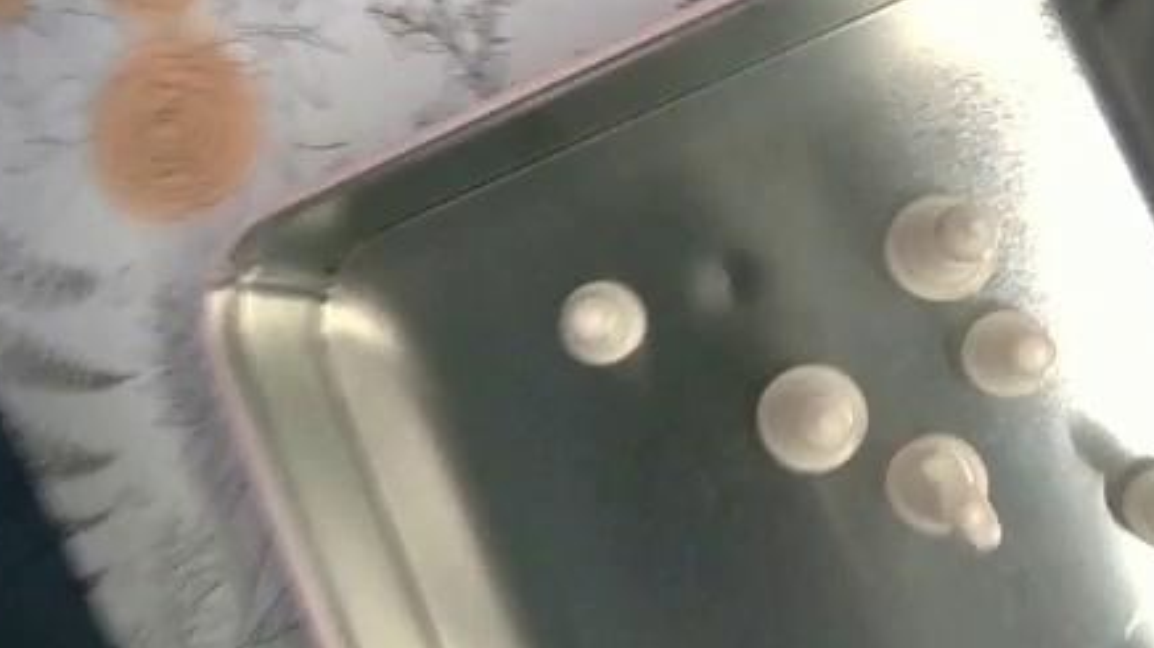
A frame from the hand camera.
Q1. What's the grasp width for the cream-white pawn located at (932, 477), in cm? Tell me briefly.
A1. Something like 2.0 centimetres.

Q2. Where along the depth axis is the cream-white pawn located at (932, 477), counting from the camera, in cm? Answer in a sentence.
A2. The camera is 21.3 centimetres from the cream-white pawn located at (932, 477).

